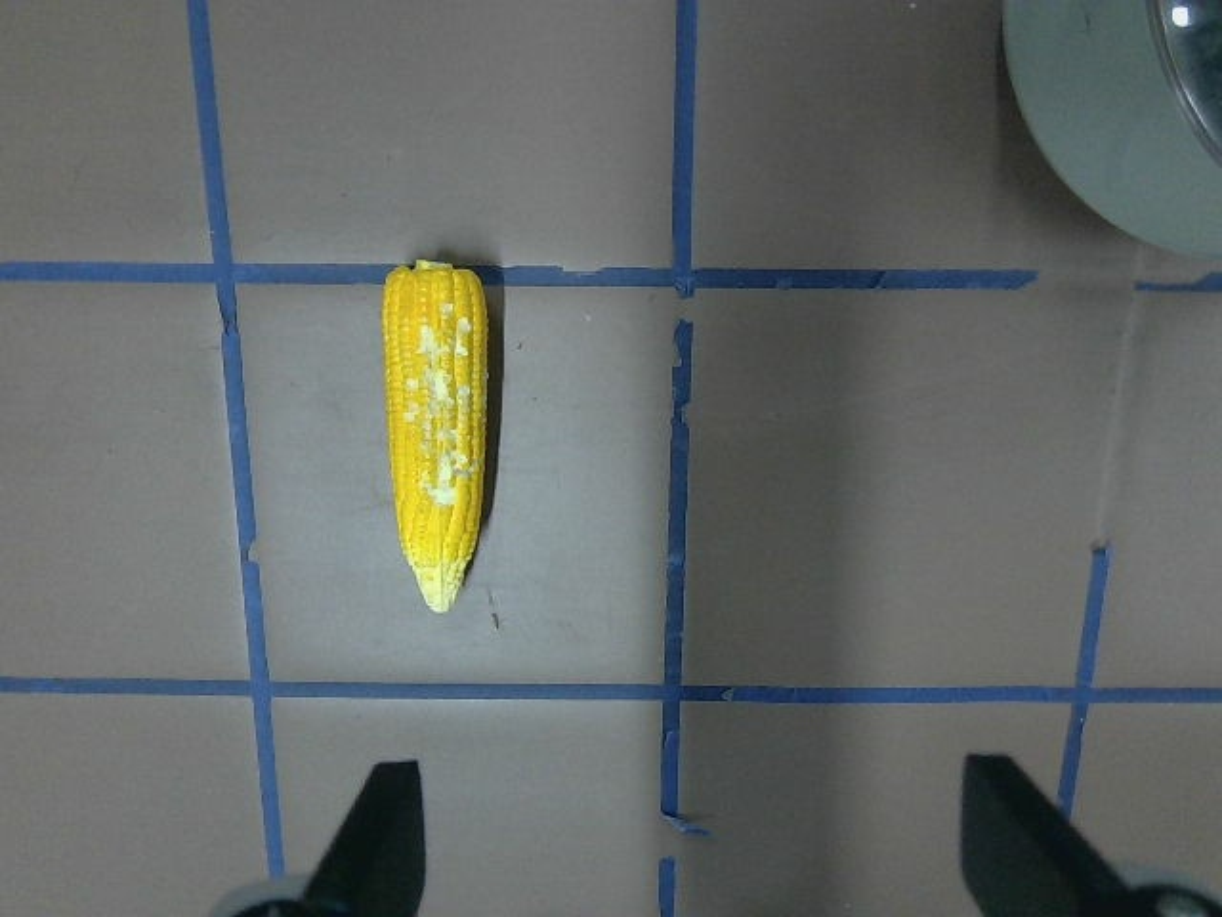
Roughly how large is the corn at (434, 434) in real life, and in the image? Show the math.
Physical span ≈ 18.4 cm
Opposite edges: (434, 264), (434, 610)
Span in pixels = 610 − 264 = 346 px
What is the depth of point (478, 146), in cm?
45.0
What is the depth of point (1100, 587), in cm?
51.2
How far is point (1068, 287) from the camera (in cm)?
46.8
